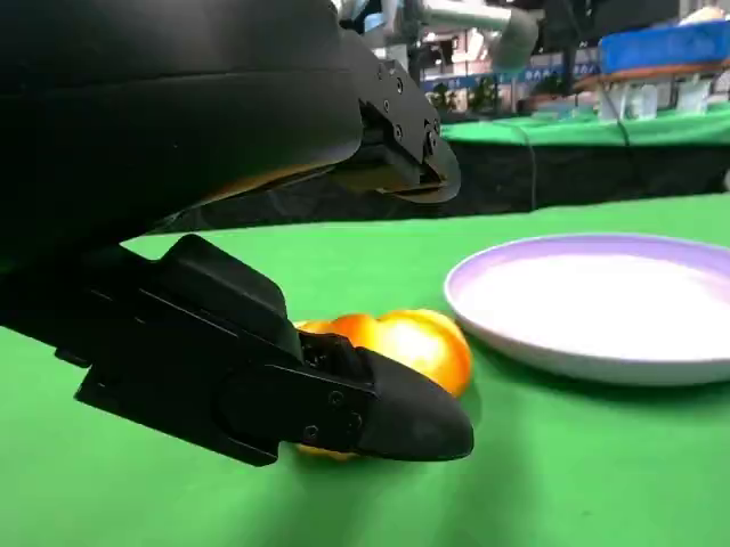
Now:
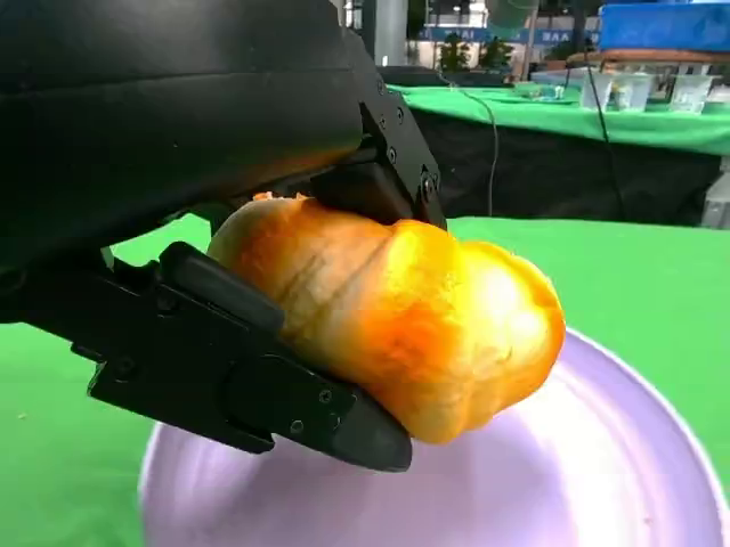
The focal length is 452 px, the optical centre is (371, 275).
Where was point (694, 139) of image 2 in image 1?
[704, 134]
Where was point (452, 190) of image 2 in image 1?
[498, 205]
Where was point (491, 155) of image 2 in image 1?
[529, 171]
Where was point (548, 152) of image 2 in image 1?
[578, 162]
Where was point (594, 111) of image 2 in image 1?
[614, 122]
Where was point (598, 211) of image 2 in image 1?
hidden
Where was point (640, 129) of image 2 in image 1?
[656, 132]
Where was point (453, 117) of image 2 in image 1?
[493, 144]
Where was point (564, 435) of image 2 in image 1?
[692, 292]
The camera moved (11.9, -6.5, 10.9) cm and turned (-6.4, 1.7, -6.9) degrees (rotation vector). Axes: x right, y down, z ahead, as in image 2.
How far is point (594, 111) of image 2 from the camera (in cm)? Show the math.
Match in image 1: (614, 122)
Lens distortion: small
Corrected for the turn = (614, 122) rotated by (6.4, -1.7, 6.9) degrees = (627, 97)
Shift in x = 627 − 594 = 33 px
Pixels from centre = 627 − 371 = 256 px
Depth = (focal length × move right − pixels from centre × move ahead) ÷ shift = (452 × 11.9 − 256 × 10.9) ÷ 33 = (5378.8 − 2790.4) ÷ 33 = 2588.4 ÷ 33 = 78.4 cm
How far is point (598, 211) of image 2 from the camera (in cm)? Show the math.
Match in image 1: hidden, so can't triangulate
Depth ≈ 85.1 cm
